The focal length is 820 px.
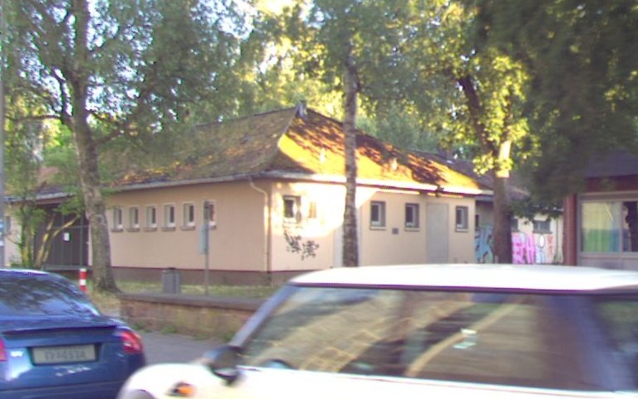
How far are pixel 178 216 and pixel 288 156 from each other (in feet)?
16.0

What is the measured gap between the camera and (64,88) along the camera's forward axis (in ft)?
70.3

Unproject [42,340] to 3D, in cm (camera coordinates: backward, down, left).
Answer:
(-700, 111, 218)

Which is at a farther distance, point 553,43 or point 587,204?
point 587,204

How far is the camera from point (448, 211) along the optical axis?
28.9m

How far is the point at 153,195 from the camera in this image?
97.0ft

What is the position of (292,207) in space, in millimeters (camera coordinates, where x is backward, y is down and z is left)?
(-24868, 230, 703)

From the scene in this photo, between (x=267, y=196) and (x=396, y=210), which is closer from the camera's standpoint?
(x=267, y=196)

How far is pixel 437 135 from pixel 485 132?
1.75 meters

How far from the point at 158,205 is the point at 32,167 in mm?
6177

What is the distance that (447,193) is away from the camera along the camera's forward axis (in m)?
28.0

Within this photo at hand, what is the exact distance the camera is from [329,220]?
2558 centimetres

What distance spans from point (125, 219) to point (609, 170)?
2343 centimetres

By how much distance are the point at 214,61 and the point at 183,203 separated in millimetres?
10303

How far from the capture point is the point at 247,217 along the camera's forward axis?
25.2 metres

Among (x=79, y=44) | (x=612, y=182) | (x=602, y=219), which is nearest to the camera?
(x=612, y=182)

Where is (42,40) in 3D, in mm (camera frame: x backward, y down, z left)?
(-16776, -2929, 5179)

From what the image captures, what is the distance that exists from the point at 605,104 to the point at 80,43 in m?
10.5

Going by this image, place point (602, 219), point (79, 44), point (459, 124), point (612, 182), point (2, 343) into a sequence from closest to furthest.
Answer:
point (2, 343) < point (612, 182) < point (79, 44) < point (602, 219) < point (459, 124)

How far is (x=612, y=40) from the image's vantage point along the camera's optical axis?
7.94 metres

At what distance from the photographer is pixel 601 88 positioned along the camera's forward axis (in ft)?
28.2

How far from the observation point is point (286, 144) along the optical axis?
26653 millimetres

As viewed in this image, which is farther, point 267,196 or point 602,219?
point 267,196
